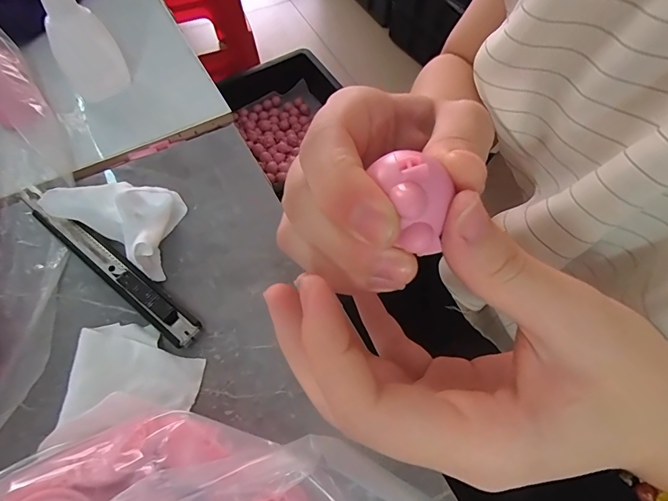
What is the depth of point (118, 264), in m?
0.197
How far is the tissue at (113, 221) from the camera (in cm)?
20.9
